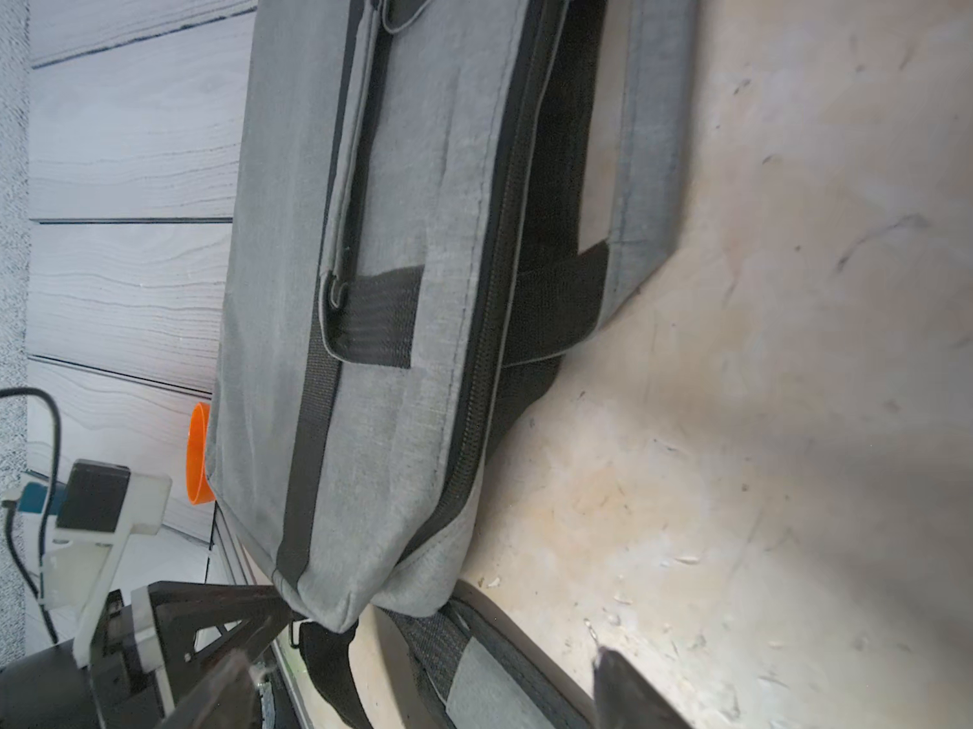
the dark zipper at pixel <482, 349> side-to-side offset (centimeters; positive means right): +2
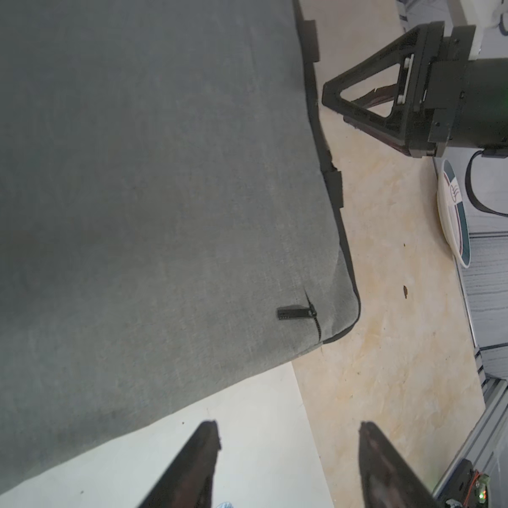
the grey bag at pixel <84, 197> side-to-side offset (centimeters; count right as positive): -11
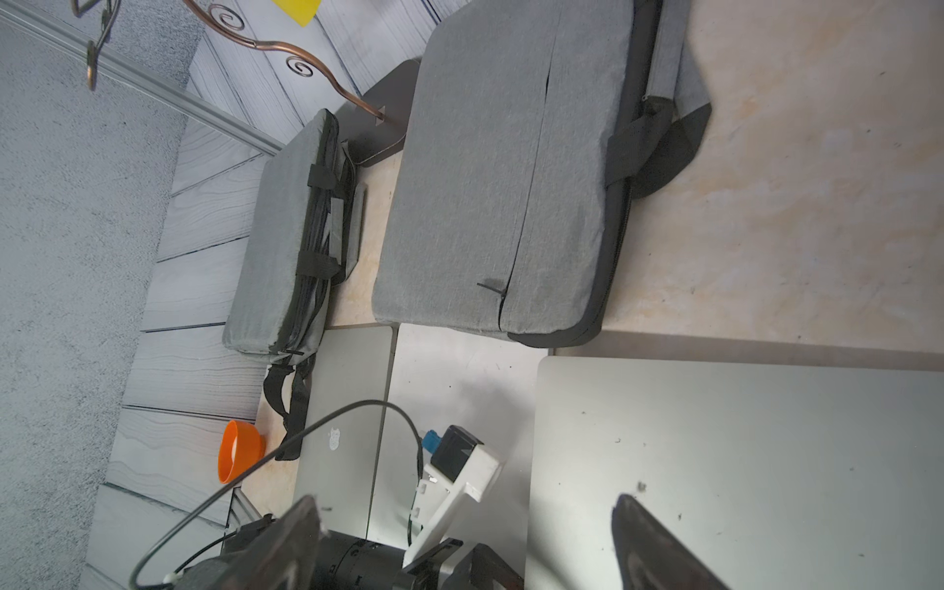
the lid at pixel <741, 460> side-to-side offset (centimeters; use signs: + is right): +16
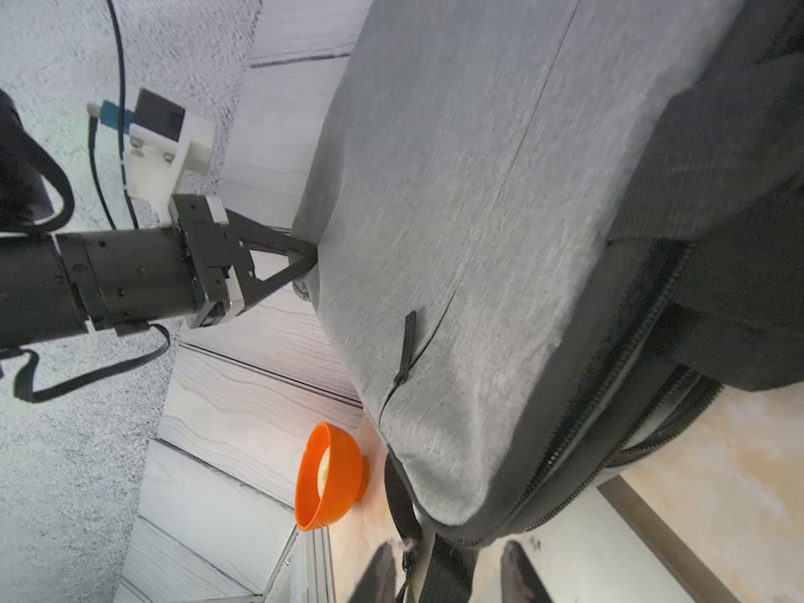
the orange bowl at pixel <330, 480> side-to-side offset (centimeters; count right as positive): -13
